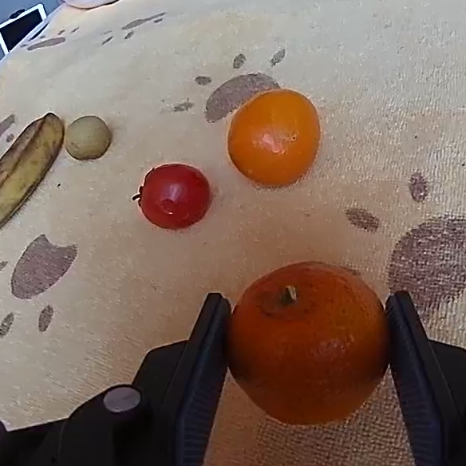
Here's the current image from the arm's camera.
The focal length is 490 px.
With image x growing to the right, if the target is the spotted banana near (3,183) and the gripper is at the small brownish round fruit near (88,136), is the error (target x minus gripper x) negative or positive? Negative
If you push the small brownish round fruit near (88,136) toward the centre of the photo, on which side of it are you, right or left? Left
